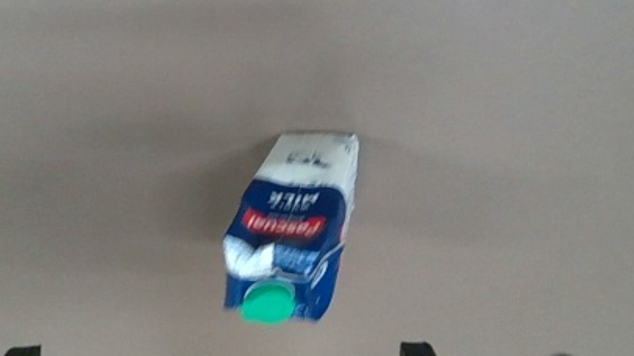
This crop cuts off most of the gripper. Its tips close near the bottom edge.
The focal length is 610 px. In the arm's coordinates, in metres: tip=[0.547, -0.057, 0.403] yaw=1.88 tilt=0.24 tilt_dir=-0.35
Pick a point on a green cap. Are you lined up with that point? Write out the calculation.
Green cap: pixel (269, 302)
Where the gripper would land: (309, 67)
Error right in the image ≈ -0.011 m
Error up in the image ≈ -0.103 m
Image right, in the arm's axes = (cos(yaw), sin(yaw)) = (cos(1.88), sin(1.88)) = (-0.304, 0.953)
Image up, in the arm's axes = (-sin(yaw), cos(yaw)) = (-0.953, -0.304)
Move = error right × image right + error up × image up = -0.011 × (-0.304, 0.953) + (-0.103) × (-0.953, -0.304) = (0.102, 0.021) m
Goal = tip + move = (0.547, -0.057) + (0.102, 0.021) = (0.649, -0.036) m
Distance to move = √(0.102² + 0.021²) = 0.104 m
Lined up (within 0.02 m)? 0.104 ≥ 0.02, so no
